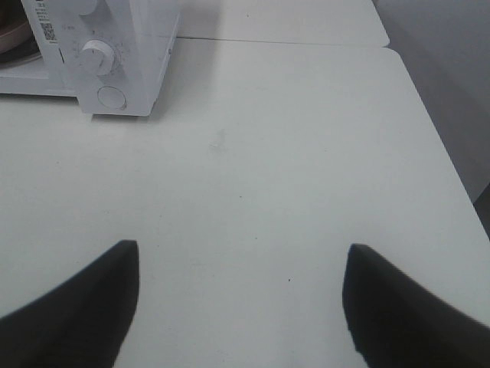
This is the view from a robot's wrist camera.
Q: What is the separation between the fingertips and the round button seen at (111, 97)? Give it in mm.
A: 427
